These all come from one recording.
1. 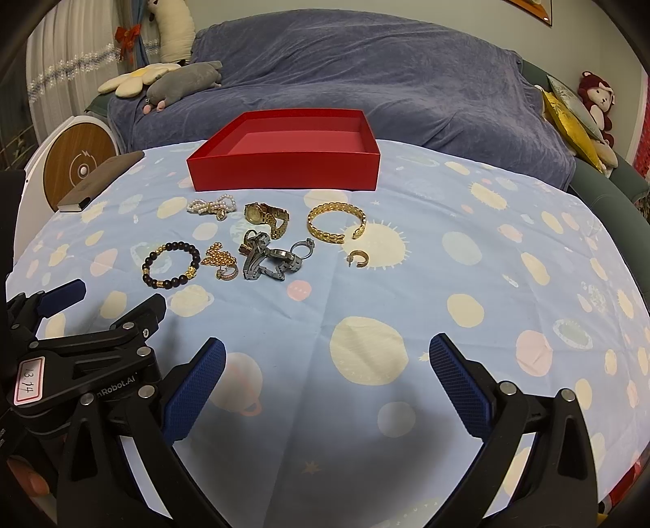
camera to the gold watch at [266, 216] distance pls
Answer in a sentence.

I'd estimate 24.7 centimetres.

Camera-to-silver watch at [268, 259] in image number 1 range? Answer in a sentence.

I'd estimate 21.8 centimetres.

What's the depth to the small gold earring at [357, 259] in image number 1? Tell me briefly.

Roughly 21.9 centimetres from the viewpoint.

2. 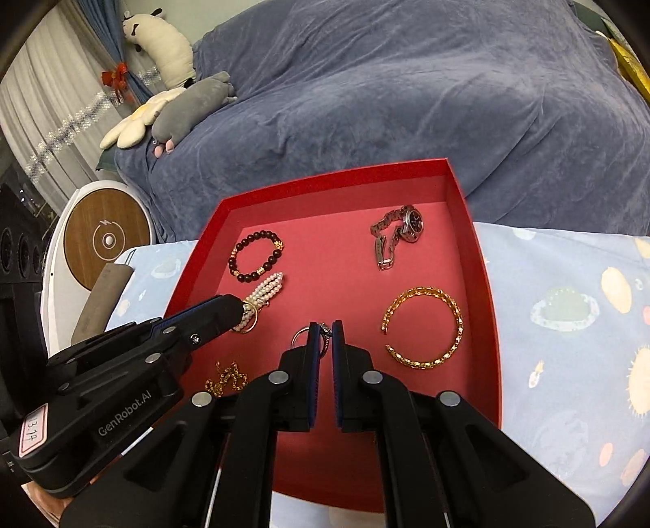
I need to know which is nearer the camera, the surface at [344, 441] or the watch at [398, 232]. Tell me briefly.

Should be the surface at [344, 441].

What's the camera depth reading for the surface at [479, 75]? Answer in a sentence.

It's 39.4 centimetres away.

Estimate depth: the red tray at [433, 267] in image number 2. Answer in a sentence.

That's 18.4 centimetres.

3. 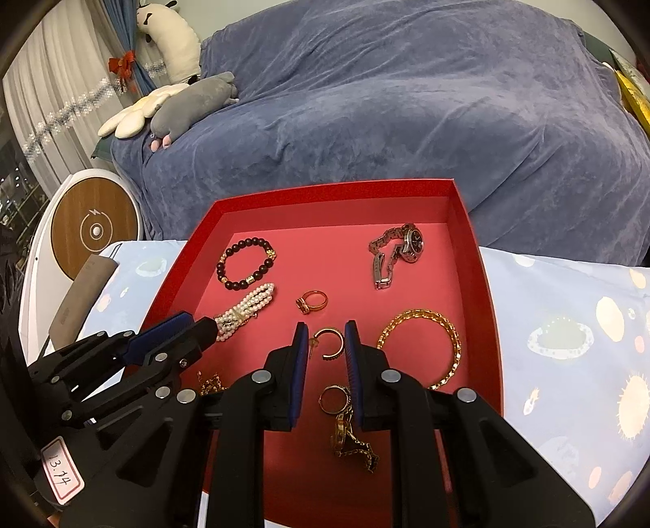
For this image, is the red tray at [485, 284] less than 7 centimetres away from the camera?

no

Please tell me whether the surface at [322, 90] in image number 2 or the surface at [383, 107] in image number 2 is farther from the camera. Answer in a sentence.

I'd go with the surface at [322, 90] in image number 2.

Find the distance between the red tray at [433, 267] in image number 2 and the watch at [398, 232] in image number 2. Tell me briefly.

Roughly 4.5 centimetres.

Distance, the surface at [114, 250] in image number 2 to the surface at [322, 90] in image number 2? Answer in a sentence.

My estimate is 100.0 centimetres.

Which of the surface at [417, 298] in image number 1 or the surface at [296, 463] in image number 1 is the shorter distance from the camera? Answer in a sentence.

The nearer one is the surface at [296, 463] in image number 1.

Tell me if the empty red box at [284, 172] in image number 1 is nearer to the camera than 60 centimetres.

yes

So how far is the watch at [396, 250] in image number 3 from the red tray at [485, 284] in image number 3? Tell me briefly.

~9.1 centimetres

